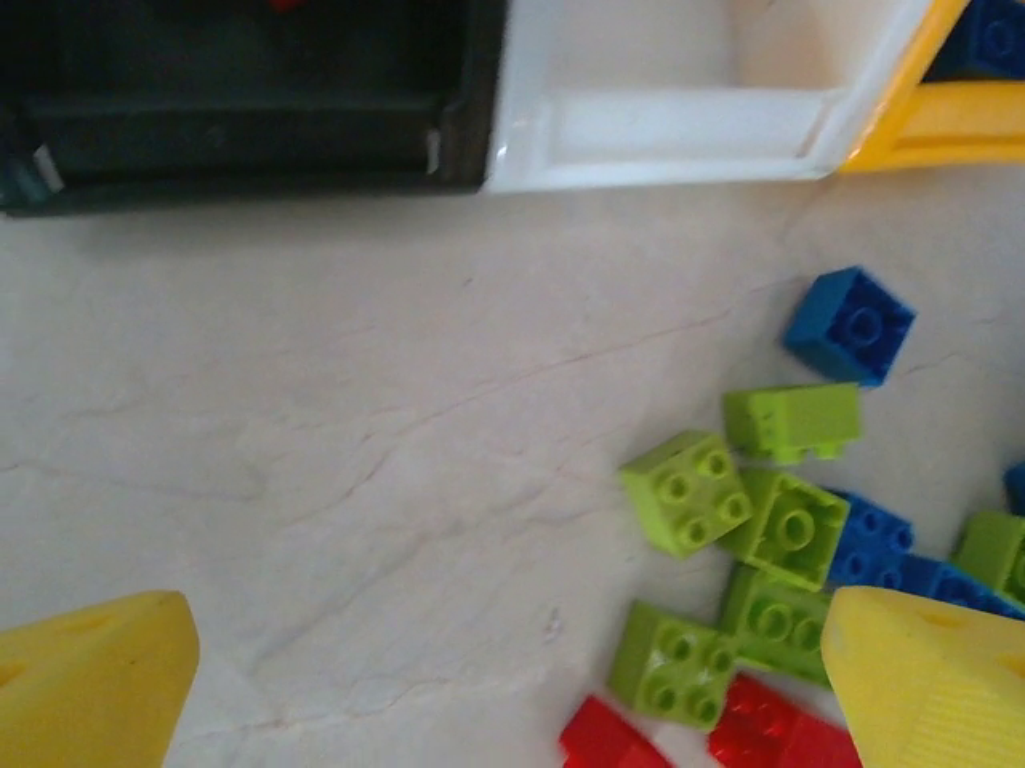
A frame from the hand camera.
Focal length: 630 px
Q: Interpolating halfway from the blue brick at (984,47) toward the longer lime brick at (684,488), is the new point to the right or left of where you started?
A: Left.
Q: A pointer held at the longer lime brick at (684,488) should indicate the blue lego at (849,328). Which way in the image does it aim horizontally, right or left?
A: Right.
